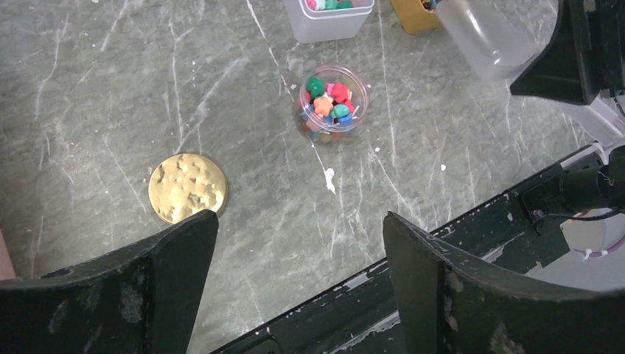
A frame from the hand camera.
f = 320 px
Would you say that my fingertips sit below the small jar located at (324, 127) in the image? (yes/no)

Yes

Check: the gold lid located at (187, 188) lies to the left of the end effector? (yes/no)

Yes

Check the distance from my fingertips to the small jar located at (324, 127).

23.8 cm

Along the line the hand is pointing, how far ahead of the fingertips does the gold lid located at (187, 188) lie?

13.3 cm

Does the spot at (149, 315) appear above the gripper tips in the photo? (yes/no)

No

